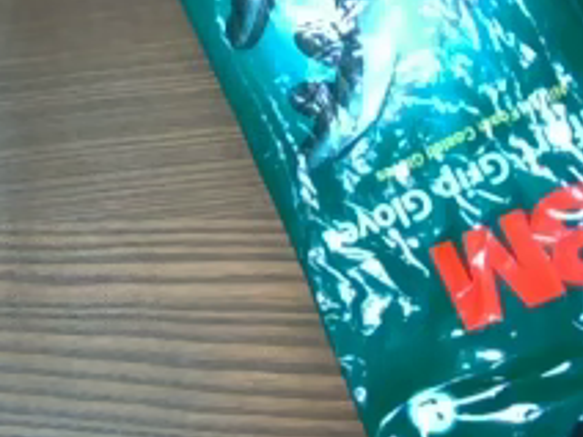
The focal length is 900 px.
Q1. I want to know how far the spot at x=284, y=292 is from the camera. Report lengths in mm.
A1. 330

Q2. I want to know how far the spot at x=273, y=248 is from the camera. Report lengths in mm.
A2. 331

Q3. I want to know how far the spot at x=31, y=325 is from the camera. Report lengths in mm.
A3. 330

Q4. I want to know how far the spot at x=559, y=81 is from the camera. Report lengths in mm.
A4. 285

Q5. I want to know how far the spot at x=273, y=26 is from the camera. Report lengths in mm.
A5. 309

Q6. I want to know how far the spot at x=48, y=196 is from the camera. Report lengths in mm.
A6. 332

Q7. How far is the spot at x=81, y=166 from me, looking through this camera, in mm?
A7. 333

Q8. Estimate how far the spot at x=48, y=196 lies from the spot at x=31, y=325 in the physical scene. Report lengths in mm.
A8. 49

